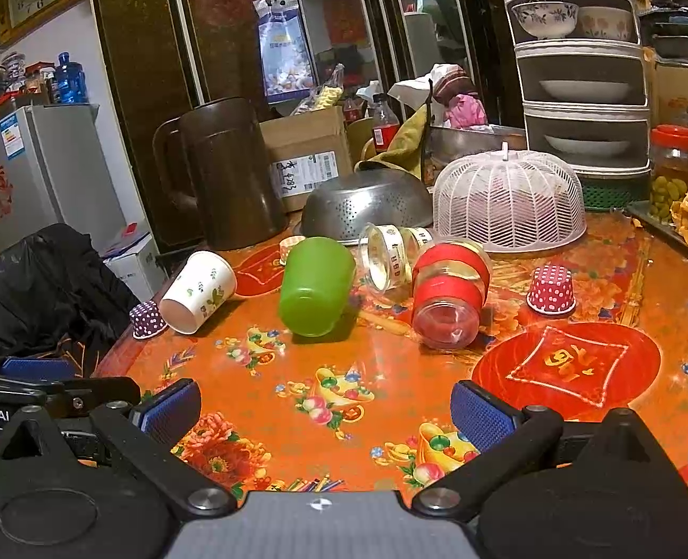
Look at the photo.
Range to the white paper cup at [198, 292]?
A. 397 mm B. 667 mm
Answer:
A
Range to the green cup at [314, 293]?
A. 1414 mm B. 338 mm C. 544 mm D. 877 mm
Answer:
B
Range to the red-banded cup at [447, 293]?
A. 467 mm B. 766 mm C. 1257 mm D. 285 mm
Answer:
D
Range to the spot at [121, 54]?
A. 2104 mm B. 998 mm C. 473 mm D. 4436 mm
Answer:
B
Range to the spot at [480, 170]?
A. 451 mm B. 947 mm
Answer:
A
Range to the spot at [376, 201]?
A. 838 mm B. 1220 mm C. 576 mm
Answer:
C
